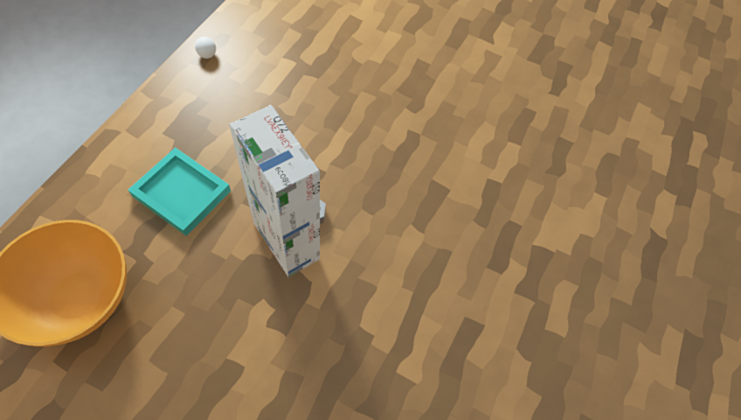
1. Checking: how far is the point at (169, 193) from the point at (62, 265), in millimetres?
around 142 millimetres
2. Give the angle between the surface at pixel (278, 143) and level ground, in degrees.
around 0 degrees
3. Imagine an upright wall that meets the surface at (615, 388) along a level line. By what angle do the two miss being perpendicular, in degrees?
around 0 degrees
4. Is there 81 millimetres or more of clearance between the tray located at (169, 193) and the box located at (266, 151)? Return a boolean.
false
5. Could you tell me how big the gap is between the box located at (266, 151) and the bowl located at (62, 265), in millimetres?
around 143 millimetres
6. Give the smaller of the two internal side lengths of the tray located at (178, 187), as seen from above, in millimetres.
around 63 millimetres
